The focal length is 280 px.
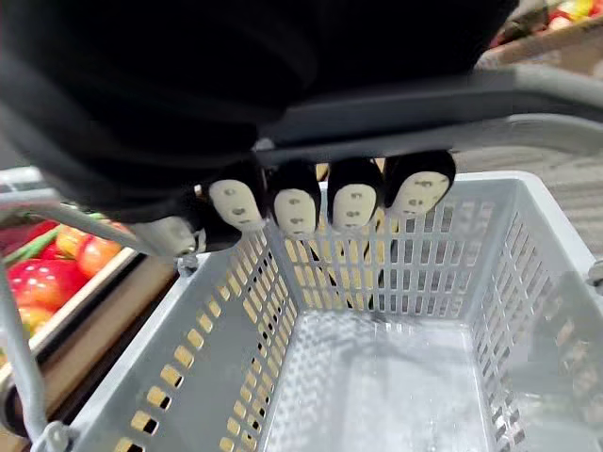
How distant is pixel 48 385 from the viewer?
10.64 inches

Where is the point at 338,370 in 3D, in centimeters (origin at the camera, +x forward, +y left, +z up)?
(32.8, -4.9, -15.5)

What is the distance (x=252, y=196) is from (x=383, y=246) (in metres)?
0.291

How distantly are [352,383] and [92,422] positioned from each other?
256mm

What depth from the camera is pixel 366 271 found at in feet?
1.128

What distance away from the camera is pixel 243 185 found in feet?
0.242

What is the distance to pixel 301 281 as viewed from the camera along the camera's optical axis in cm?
35.7

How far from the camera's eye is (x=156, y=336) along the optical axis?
0.174 meters

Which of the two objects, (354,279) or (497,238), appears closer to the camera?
(497,238)

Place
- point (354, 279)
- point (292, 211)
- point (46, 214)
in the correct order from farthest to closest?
point (354, 279), point (46, 214), point (292, 211)

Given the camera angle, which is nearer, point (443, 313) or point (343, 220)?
point (343, 220)

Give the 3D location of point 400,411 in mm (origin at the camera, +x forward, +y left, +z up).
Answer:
(288, -106, -177)

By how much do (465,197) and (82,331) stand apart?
399 millimetres

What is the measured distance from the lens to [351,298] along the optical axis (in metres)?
0.361

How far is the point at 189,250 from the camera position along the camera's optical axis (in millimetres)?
94

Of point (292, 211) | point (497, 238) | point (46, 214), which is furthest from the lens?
point (497, 238)

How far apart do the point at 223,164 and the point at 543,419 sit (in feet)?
0.676

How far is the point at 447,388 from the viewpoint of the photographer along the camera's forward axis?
0.286 metres

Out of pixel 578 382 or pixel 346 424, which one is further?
pixel 346 424

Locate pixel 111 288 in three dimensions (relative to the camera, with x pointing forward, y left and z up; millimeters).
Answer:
(332, 214, -62)

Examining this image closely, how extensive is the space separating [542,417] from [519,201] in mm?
151

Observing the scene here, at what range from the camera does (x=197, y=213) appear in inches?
3.43

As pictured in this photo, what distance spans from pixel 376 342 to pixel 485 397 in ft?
0.365
